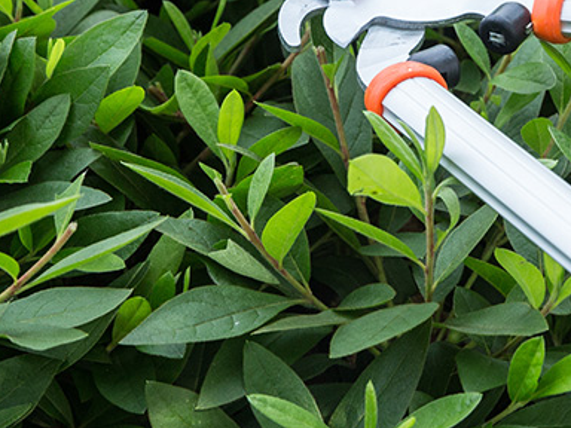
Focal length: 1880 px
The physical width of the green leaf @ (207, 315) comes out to 27 millimetres.
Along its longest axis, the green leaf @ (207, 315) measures 85 millimetres.
